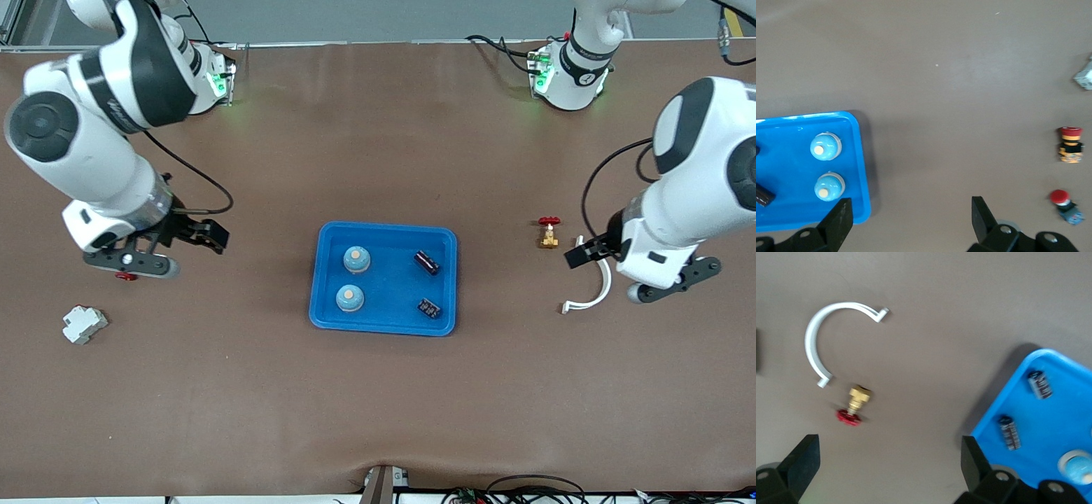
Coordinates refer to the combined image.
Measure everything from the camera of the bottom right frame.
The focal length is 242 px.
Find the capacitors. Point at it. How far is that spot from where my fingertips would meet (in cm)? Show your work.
Where the fingertips would meet: pixel (890, 448), depth ≈ 16.4 cm
Capacitors: pixel (1009, 432), depth ≈ 46.0 cm
Forward = object depth - fingertip depth = 46.0 - 16.4 = 29.6 cm
Right of the fingertips ≈ 21.0 cm
Down from the fingertips ≈ 8.2 cm
Total distance = √(forward² + right² + down²) = √(29.6² + 21.0² + 8.2²) = 37.2 cm
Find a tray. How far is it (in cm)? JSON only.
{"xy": [1052, 411], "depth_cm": 47.3}
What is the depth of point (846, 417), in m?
0.472
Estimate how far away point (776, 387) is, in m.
0.502
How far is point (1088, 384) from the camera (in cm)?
45.3
